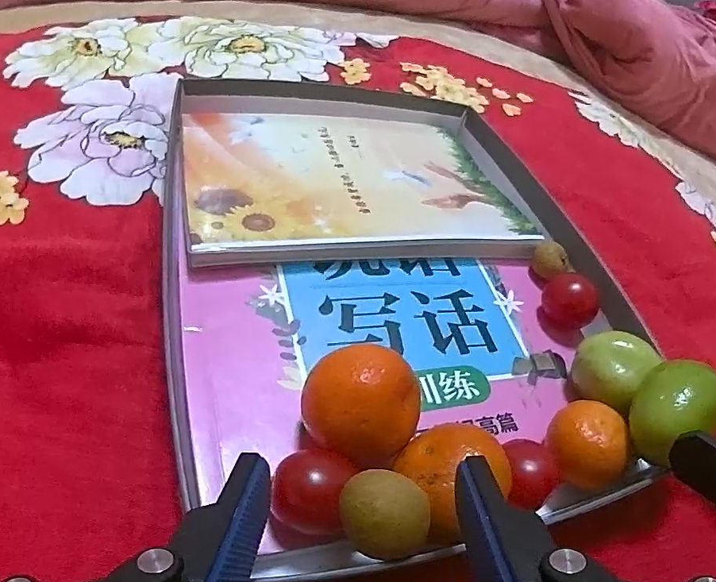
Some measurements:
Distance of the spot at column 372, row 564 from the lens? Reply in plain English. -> About 4.7 inches from the camera.
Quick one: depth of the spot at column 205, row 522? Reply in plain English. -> The depth is 3.3 inches.
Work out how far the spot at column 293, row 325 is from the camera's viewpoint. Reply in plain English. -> It's 8.3 inches away.
